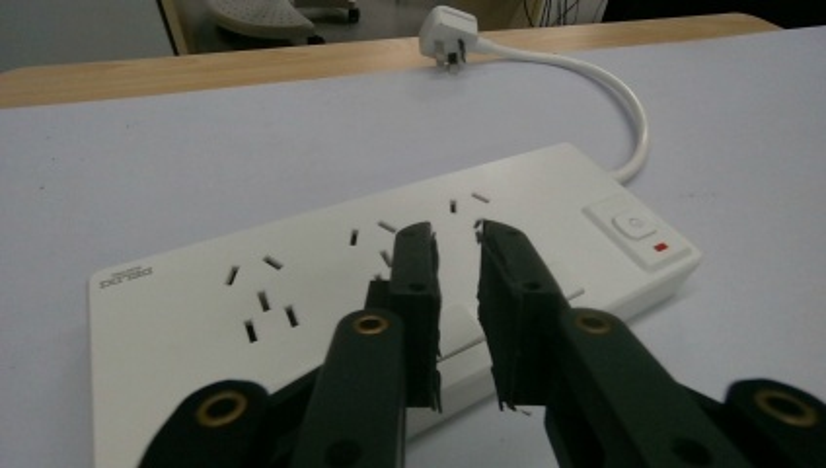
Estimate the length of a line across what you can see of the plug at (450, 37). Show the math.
Actual size ≈ 3.9 cm
Endpoints: (423, 24), (472, 48)
Apparent size = √((472 − 423)² + (48 − 24)²) = 55 px
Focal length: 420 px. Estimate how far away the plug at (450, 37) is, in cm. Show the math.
Depth = focal length × actual size / apparent size = 420 × 3.9 / 55 = 29.8 cm
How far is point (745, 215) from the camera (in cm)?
23.1
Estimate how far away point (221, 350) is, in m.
0.12
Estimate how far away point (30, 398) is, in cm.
13.3
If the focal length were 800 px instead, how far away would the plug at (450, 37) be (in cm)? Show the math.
Depth = focal length × actual size / apparent size = 800 × 3.9 / 55 = 56.7 cm
